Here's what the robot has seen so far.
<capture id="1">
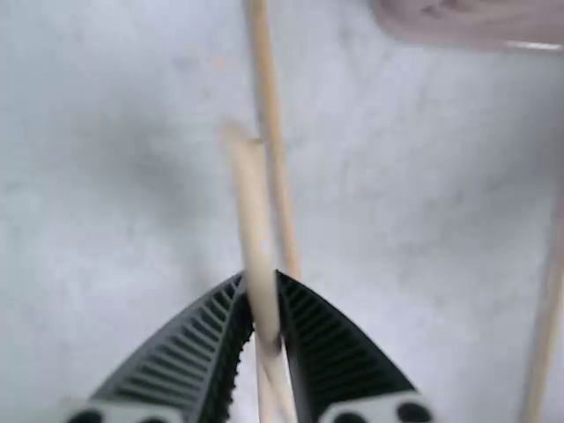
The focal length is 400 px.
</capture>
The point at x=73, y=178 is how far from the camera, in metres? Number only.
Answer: 0.170
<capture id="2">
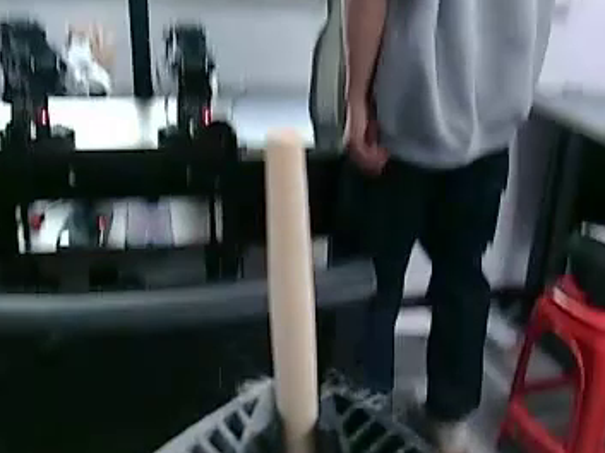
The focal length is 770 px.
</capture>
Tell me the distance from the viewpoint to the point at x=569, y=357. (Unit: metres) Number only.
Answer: 2.039
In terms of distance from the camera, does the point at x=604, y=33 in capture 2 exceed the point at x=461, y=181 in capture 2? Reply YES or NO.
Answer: YES
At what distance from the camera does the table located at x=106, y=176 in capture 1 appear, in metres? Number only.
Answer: 0.170
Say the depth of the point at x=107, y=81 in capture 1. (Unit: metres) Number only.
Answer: 0.158
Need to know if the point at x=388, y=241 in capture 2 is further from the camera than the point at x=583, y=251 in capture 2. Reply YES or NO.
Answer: NO
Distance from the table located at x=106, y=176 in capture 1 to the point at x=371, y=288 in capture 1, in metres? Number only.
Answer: 0.126
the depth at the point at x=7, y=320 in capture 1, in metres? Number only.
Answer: 0.191
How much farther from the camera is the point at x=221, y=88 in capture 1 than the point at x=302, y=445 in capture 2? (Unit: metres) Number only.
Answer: 0.027
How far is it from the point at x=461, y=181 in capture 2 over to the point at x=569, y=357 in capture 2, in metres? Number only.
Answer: 0.802
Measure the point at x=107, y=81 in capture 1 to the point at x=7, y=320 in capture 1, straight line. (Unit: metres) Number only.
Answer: 0.126
